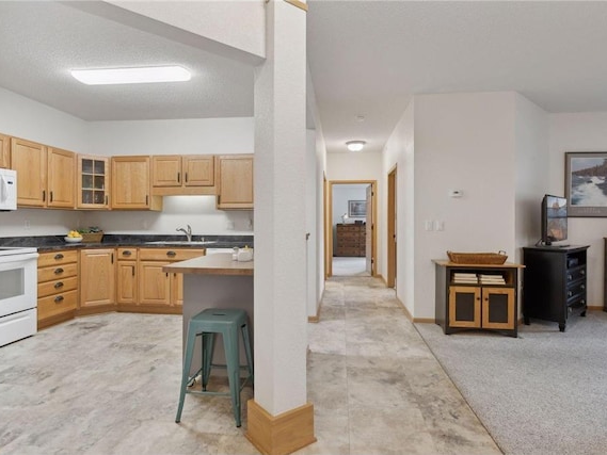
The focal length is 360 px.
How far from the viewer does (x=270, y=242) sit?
177cm

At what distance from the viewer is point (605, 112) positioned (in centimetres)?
464

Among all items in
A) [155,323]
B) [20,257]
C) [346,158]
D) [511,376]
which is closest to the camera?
[511,376]

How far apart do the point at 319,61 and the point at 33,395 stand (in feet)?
11.0

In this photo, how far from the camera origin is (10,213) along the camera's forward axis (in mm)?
4042

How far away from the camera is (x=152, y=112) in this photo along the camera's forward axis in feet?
15.2

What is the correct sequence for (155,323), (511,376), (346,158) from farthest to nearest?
(346,158) → (155,323) → (511,376)

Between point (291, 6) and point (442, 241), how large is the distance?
310 centimetres

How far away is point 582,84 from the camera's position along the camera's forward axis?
3742 millimetres

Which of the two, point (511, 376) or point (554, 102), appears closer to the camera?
point (511, 376)

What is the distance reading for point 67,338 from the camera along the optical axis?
3.55 metres

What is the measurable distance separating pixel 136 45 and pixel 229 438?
9.64ft

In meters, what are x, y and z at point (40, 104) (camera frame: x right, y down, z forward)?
(-3.13, -1.46, 4.24)

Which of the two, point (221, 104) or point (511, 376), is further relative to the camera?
point (221, 104)

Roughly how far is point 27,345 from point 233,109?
334cm

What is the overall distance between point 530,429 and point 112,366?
9.61 ft

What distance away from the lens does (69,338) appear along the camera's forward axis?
3.55 meters

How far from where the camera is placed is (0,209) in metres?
3.43

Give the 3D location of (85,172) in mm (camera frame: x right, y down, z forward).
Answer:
(-2823, -720, 4629)

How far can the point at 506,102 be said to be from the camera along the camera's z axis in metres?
3.96

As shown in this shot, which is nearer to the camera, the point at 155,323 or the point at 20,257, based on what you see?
the point at 20,257

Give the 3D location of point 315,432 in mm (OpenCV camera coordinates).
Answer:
(65, 1123, 1958)

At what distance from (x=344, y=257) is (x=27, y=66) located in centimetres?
930
